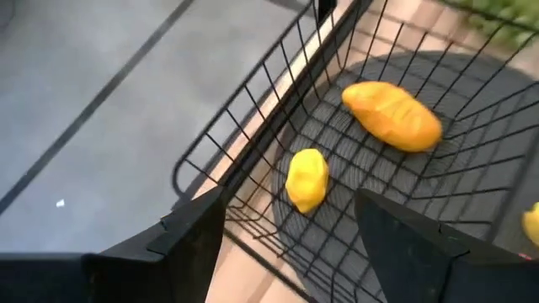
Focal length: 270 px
How far forward must the end effector still travel before its fingertips draw even with the basket at (463, 182), in centimeters?
Answer:
Still 18 centimetres.
For the fruit at (307, 178), what's the left/right correction for the gripper, in centimeters?
Answer:
From here, 3 centimetres right.
hmm, the basket at (463, 182)... left of my hand or right?
Answer:
Going by the photo, right.
